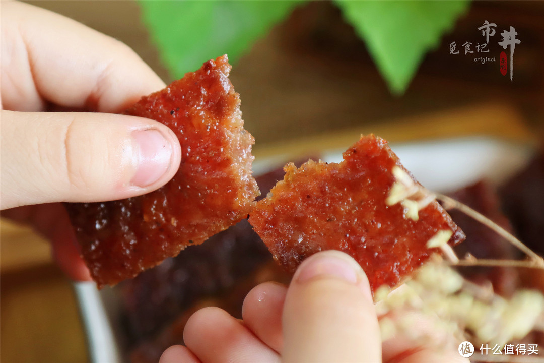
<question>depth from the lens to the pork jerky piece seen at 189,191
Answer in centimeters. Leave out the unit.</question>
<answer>10.4</answer>
